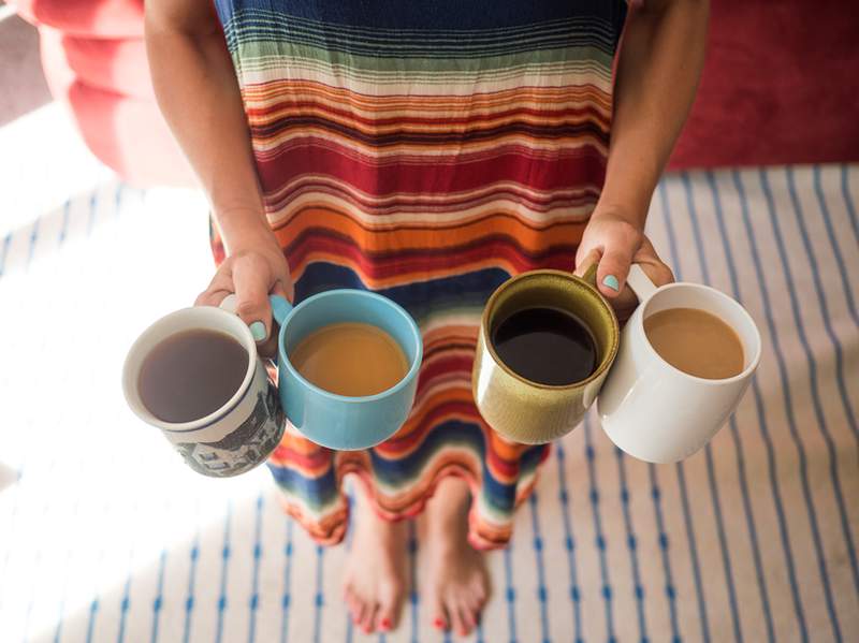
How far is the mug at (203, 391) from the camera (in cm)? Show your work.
Edge pixels: (163, 316), (242, 474)
Actual span: about 13.2 cm
Span in pixels = sqrt((242 - 163)^2 + (474 - 316)^2) = 177 px
Focal length: about 720 px
Depth = focal length * actual span / span in pixels = 720 * 13.2 / 177 = 53.7 cm
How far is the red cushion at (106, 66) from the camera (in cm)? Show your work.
Edge pixels: (65, 61), (147, 65)
Actual span: about 13.1 cm
Span in pixels = sqrt((147 - 65)^2 + (65 - 61)^2) = 82 px
Depth = focal length * actual span / span in pixels = 720 * 13.1 / 82 = 115.0 cm
